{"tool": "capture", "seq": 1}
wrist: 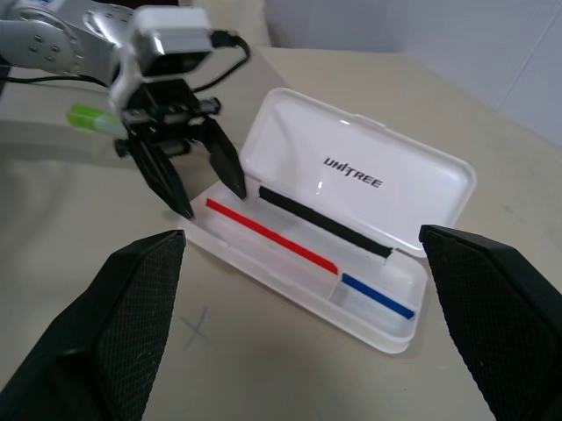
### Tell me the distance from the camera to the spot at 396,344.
9.0 in

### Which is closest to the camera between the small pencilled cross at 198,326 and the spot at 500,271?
The spot at 500,271

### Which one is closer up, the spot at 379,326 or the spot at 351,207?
The spot at 379,326

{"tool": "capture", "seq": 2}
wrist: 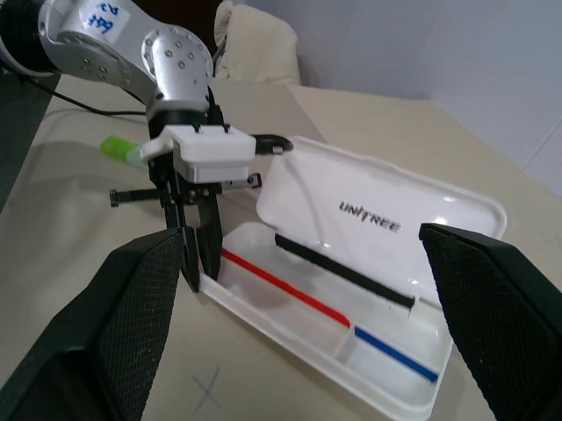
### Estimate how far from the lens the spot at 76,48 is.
9.7 in

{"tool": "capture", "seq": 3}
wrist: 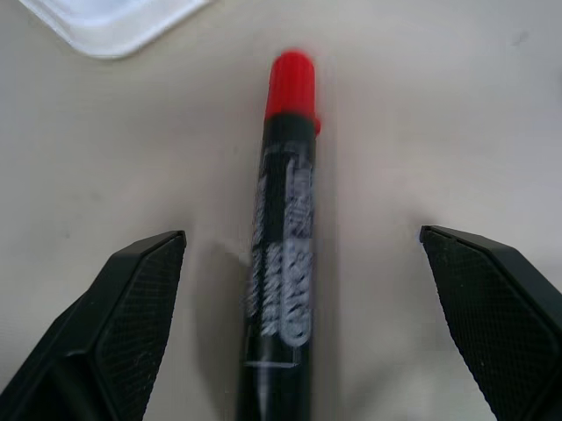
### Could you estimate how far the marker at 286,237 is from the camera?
3.4 in

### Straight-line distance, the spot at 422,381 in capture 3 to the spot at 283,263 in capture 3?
1.9 in

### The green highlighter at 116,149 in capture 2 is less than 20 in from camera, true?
Yes

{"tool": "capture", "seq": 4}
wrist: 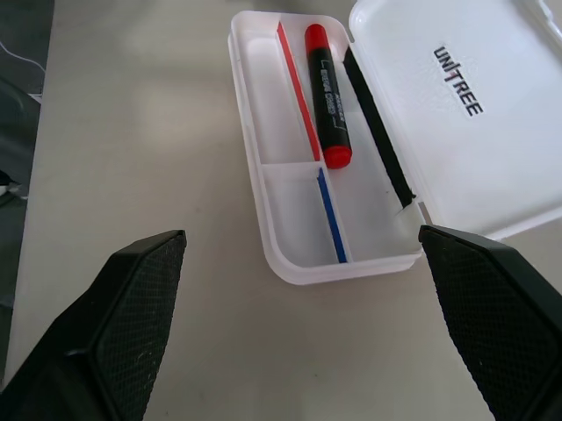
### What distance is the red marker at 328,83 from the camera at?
8.7 in

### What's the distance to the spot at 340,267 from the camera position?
6.6 in

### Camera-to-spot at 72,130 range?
7.9 in

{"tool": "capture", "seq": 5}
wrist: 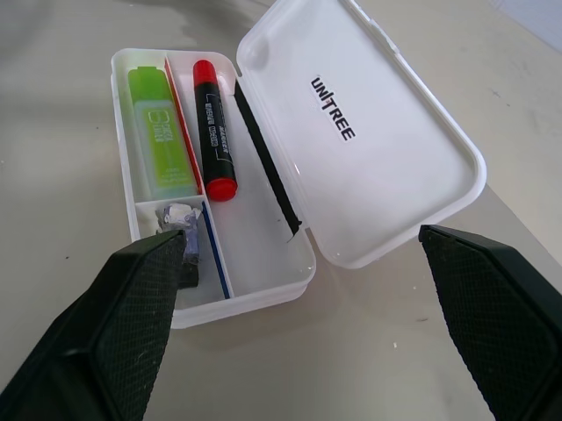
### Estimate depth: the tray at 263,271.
7.4 in

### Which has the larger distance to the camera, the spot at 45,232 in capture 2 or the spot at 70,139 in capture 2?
The spot at 70,139 in capture 2

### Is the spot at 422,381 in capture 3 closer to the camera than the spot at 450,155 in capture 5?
Yes

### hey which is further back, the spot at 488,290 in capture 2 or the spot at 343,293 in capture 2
The spot at 343,293 in capture 2

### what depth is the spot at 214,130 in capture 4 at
8.5 in

